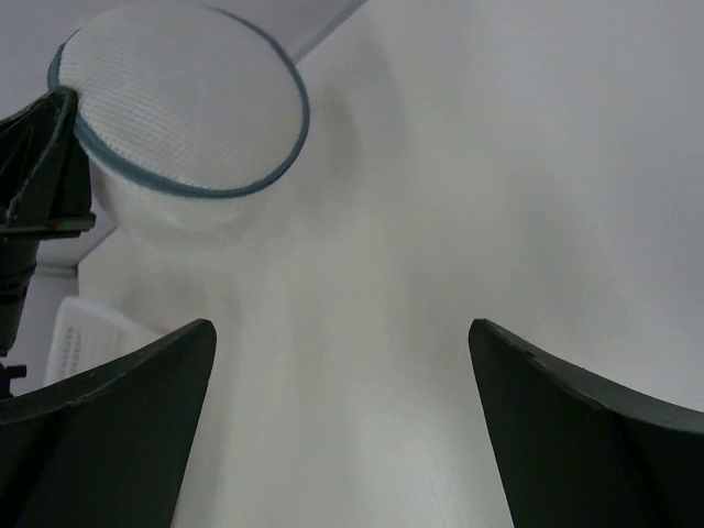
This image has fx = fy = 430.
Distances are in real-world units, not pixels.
* **the spot at (299, 477) / the spot at (19, 300) distance:** 30.5 centimetres
* **the spot at (338, 248) depth from viewpoint:** 45.4 centimetres
* **d(the spot at (523, 337), the spot at (398, 384)):** 12.0 centimetres
